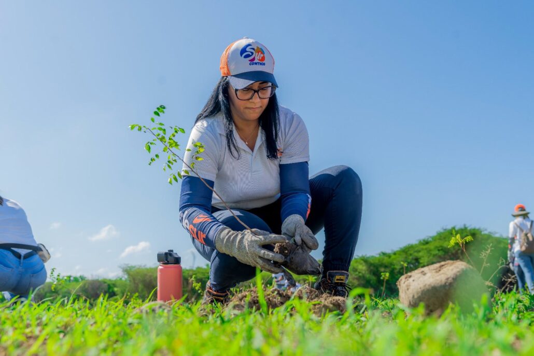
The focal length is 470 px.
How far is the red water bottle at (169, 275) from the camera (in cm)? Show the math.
Edge pixels: (169, 249), (169, 301)
True span ≈ 38.1 cm
Apparent span = 301 − 249 = 52 px
Depth = focal length × true span / apparent span = 470 × 38.1 / 52 = 344.4 cm
